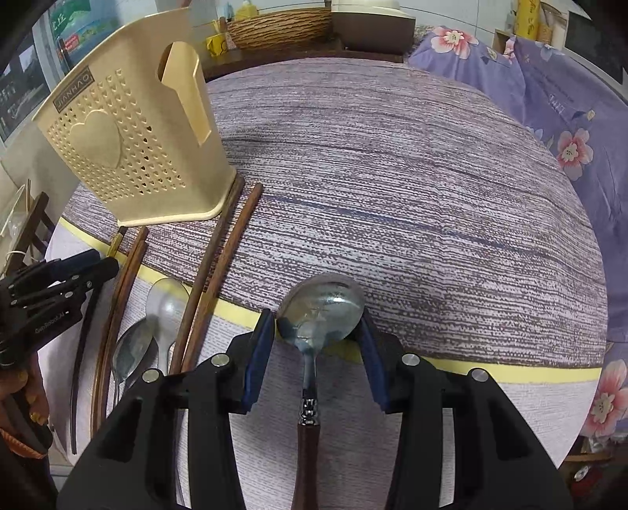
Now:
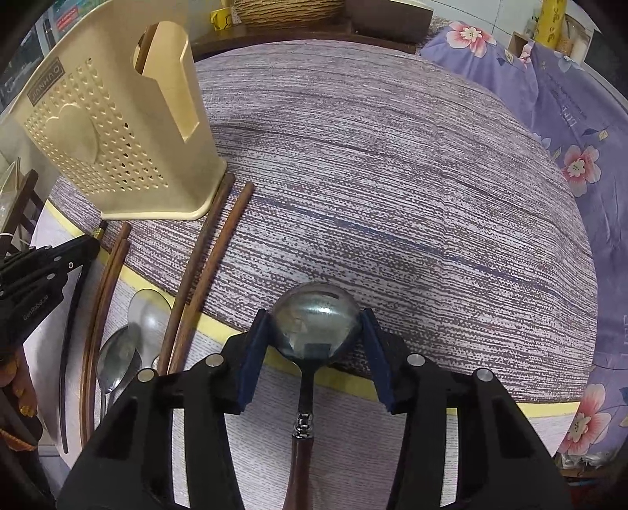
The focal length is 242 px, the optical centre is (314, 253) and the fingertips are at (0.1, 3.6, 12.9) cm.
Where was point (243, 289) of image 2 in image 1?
[258, 273]
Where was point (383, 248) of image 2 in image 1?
[384, 229]
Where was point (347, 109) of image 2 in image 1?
[342, 117]
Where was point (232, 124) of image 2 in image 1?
[239, 137]
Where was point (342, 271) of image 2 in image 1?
[348, 251]
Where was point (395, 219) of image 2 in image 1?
[393, 204]
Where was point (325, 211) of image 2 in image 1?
[329, 202]
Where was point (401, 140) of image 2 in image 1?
[393, 139]
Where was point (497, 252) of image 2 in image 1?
[494, 226]
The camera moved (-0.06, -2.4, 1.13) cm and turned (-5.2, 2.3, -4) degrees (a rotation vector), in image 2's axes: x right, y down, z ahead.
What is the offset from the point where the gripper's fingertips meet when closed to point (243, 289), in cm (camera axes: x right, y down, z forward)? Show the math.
Match in image 1: (258, 273)
Lens distortion: small
With the camera's turn undone = (258, 273) rotated by (5.2, -2.3, 4) degrees = (247, 247)
Parallax in y = 247 - 289 = -42 px
Pixels from centre = 247 - 253 = -6 px
Depth = (focal length * move down - pixels from centre * move ahead) / parallax = (242 * (-2.4) - (-6) * 1.13) / (-42) = (-580.8 - (-6.78)) / (-42) = -574.02 / (-42) = 13.7 cm
Right of the camera ≈ -4.2 cm
Down from the camera ≈ 2.1 cm
From the fingertips = (right, down, depth) - fingertips = (-4.2, 2.1, 13.7) - (0.1, 3.6, 12.9) = (-4.3, -1.5, 0.8) cm
Between the fingers? maybe
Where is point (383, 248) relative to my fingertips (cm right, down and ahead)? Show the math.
Match in image 1: (384, 229)
Lens distortion: small
With the camera's turn undone = (384, 229) rotated by (5.2, -2.3, 4) degrees = (377, 212)
Parallax in y = 212 - 248 = -36 px
Pixels from centre = 212 - 253 = -41 px
Depth = (focal length * move down - pixels from centre * move ahead) / parallax = (242 * (-2.4) - (-41) * 1.13) / (-36) = (-580.8 - (-46.33)) / (-36) = -534.47 / (-36) = 14.8 cm
Right of the camera ≈ 4.4 cm
Down from the camera ≈ -0.3 cm
From the fingertips = (right, down, depth) - fingertips = (4.4, -0.3, 14.8) - (0.1, 3.6, 12.9) = (4.3, -3.9, 1.9) cm
Between the fingers? no
